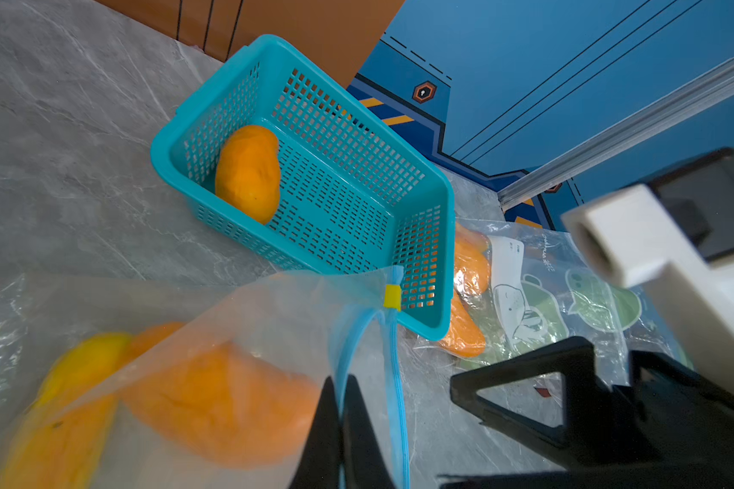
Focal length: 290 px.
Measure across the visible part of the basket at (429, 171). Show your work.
Actual size: about 35.7 cm
Edge pixels: (197, 91), (451, 304)
Size in the image = sqrt((451 - 197)^2 + (304 - 91)^2) = 331 px
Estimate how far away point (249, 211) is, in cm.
30.3
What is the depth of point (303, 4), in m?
0.414
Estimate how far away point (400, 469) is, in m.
0.107
